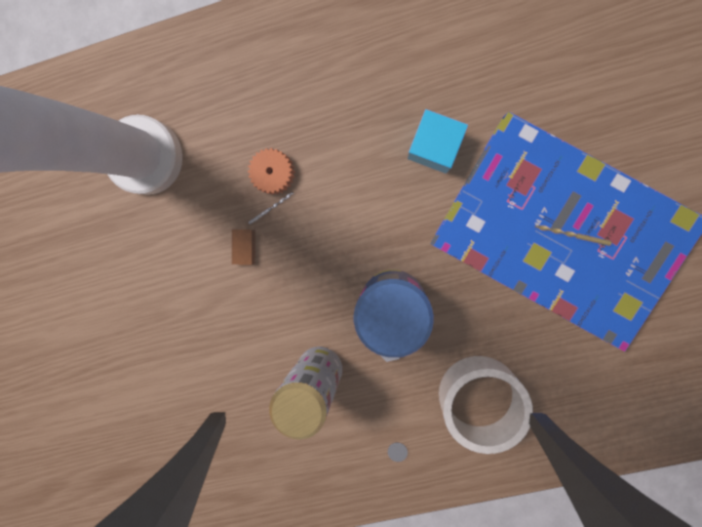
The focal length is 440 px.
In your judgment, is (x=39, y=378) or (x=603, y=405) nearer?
(x=603, y=405)

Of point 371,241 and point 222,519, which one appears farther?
point 222,519

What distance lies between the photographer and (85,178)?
0.539 metres

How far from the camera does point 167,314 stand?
0.542 metres

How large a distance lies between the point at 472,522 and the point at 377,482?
0.885 m

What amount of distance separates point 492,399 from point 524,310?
0.359 ft

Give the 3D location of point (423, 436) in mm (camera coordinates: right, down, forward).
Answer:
(86, 205, 523)

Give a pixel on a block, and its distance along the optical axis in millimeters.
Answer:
[437,141], 452 millimeters

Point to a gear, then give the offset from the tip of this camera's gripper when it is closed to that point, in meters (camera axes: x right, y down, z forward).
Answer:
[264, 169], offset (-0.106, -0.157, 0.352)

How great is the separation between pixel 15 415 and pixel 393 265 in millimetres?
525

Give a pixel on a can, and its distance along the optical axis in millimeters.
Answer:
(393, 314), 405 millimeters

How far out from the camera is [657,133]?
1.558 feet

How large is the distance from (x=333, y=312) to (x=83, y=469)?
0.388 metres

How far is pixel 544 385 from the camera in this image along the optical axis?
506mm

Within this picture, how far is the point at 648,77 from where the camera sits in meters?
0.472

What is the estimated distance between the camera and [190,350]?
0.543m

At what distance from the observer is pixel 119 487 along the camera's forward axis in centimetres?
56.5

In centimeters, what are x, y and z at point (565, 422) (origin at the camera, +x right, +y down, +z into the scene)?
(24.6, 18.2, 50.7)

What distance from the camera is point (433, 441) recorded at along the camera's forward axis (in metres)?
0.523
